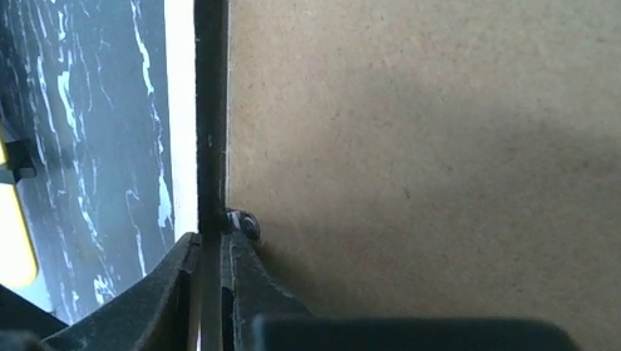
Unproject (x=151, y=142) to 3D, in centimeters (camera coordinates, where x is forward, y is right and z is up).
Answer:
(21.4, -6.5, 1.3)

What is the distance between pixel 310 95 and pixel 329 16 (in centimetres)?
1.7

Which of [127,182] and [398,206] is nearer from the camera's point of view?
[398,206]

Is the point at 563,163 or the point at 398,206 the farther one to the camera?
the point at 398,206

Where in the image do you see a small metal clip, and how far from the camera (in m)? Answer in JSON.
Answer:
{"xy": [245, 222], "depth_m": 0.146}

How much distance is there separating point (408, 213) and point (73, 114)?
0.827 ft

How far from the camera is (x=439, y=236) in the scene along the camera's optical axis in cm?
9.5

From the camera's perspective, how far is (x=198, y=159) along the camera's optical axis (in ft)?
0.46

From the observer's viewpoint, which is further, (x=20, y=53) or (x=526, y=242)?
(x=20, y=53)

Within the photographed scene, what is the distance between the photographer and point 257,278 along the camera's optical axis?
104 millimetres

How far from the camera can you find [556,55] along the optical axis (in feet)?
0.23

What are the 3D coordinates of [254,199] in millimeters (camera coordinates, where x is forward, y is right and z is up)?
(140, -15, -6)

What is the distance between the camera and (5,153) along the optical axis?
0.42 m

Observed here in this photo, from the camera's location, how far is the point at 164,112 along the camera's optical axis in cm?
19.3

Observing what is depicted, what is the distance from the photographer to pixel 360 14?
0.313ft

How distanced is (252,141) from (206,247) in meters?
0.04

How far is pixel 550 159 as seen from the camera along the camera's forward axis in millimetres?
76
